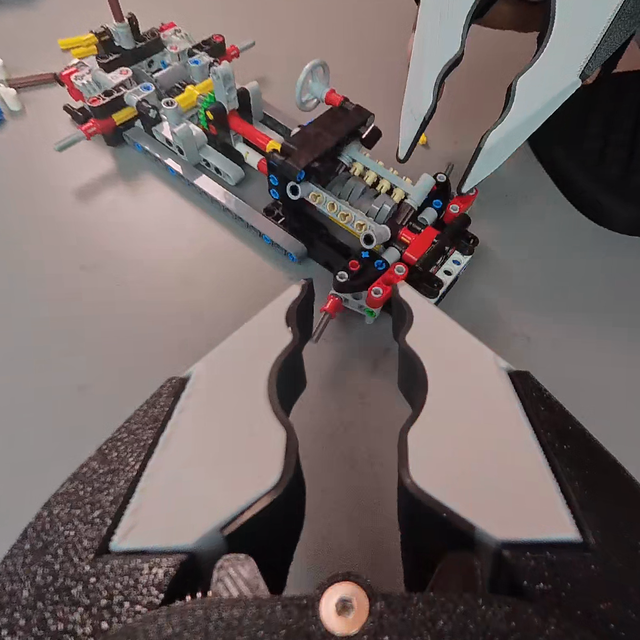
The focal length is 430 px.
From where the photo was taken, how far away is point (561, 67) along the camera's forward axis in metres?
0.17

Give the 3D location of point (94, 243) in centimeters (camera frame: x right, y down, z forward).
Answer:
(-10.4, -3.5, 21.8)

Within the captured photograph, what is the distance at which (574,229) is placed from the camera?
0.23 m

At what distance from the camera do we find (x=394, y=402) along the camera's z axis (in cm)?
18.4

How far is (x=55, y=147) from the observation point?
23.2 cm

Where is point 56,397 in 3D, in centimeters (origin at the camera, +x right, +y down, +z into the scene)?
(-10.2, 3.1, 18.2)

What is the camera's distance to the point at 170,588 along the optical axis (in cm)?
5.9

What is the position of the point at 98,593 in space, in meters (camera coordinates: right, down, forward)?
(-0.029, 0.036, 0.059)

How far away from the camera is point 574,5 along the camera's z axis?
0.16m

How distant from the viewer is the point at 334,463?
6.75 inches

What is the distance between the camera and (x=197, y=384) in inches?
3.73

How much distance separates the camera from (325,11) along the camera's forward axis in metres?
0.33
